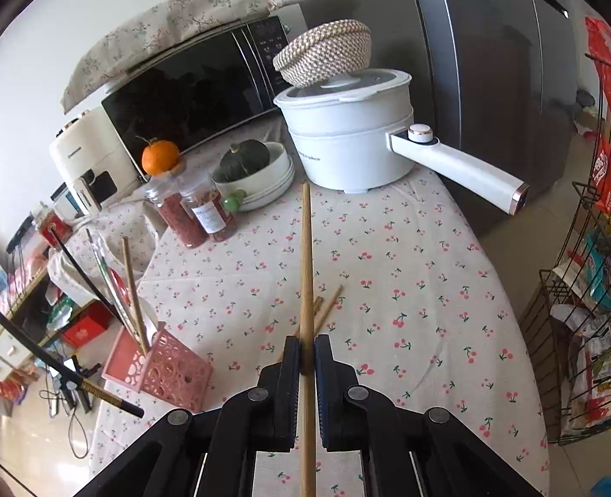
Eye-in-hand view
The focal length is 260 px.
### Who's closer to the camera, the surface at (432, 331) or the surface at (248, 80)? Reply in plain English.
Of the surface at (432, 331) and the surface at (248, 80), the lower depth value goes to the surface at (432, 331).

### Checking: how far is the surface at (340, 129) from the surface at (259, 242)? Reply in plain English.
The distance from the surface at (340, 129) to the surface at (259, 242) is 8.5 inches.

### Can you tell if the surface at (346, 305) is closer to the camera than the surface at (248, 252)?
yes

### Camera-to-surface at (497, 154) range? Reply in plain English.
The distance between the lens and the surface at (497, 154) is 18.2 inches.

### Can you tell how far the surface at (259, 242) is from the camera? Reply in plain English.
Measured from the camera, the surface at (259, 242) is 16.5 inches away.

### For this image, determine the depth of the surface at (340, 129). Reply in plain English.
The camera sees the surface at (340, 129) at a depth of 13.6 inches.

